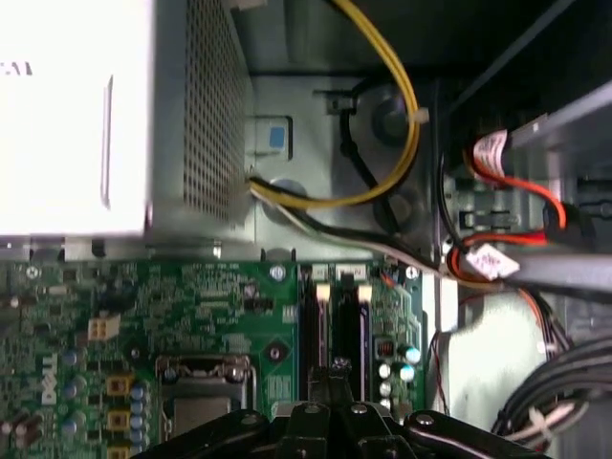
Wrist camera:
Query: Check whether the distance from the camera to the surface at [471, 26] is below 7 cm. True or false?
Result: false
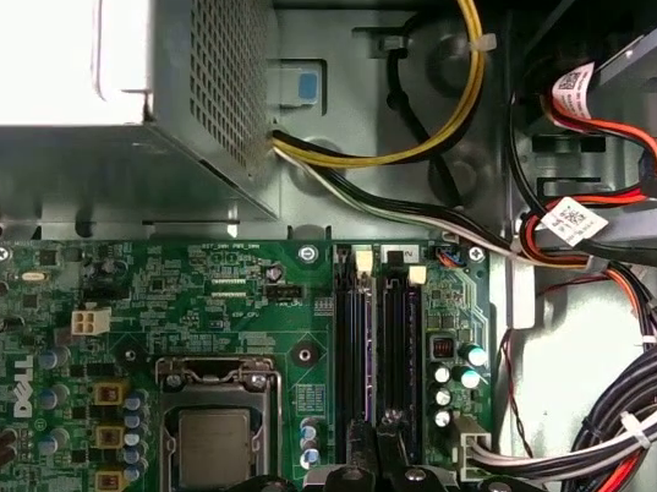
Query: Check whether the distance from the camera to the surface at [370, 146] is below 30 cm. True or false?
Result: true
